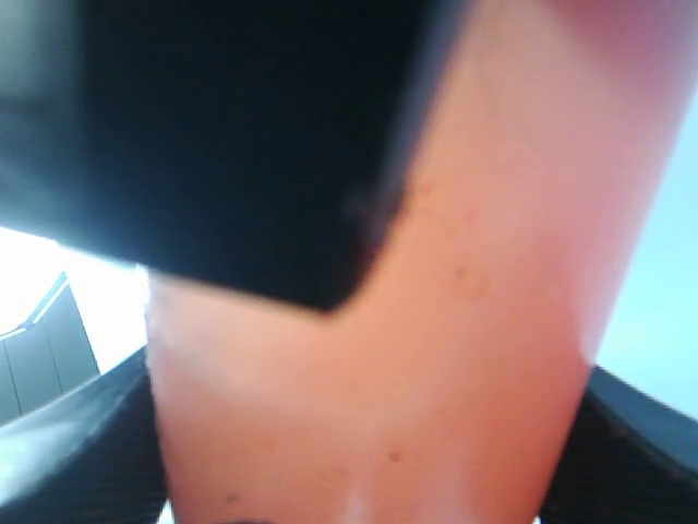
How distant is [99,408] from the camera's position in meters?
0.08

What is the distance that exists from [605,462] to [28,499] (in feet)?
0.26

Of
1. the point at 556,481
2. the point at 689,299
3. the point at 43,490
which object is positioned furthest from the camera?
the point at 689,299

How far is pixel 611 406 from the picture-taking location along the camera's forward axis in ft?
0.27

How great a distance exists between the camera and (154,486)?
0.302ft

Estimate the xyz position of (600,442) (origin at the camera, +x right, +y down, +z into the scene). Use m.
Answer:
(0.038, 0.031, 0.082)

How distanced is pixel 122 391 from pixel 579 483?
0.07 meters

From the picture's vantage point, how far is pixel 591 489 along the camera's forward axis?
8.5 centimetres

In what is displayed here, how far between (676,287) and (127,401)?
0.961ft

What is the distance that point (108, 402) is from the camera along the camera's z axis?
0.08m

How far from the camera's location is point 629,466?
76 mm

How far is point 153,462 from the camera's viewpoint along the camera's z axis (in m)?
0.09

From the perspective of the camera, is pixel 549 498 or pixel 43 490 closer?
pixel 43 490

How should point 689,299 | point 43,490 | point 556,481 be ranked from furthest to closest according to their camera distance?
point 689,299, point 556,481, point 43,490

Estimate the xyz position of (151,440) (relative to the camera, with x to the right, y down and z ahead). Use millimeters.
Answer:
(-33, 34, 90)

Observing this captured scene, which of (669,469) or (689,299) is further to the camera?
(689,299)

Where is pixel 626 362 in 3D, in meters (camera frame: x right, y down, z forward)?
(0.157, 0.070, 0.305)

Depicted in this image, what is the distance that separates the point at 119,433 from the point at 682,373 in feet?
0.98

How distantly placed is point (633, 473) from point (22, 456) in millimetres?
82

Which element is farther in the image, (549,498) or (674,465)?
(549,498)

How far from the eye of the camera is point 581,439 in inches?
3.39

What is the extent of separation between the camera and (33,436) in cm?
7.3
